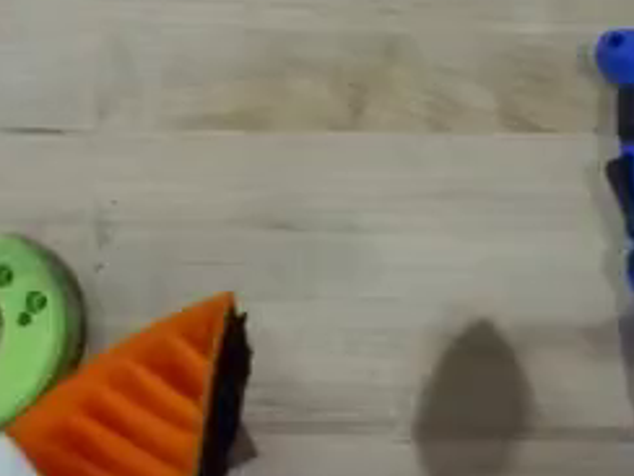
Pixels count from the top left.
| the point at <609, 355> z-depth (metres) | 0.40 |
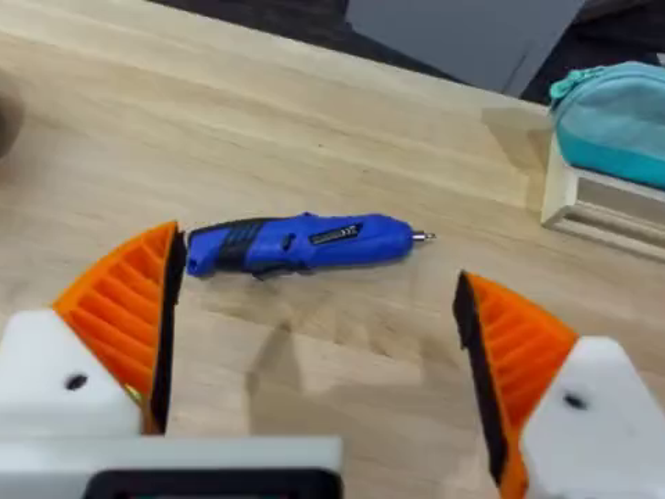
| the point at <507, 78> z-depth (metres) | 1.65 |
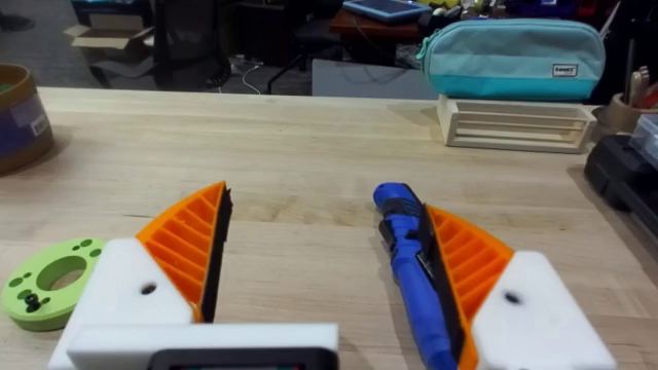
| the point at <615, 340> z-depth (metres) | 0.30 |
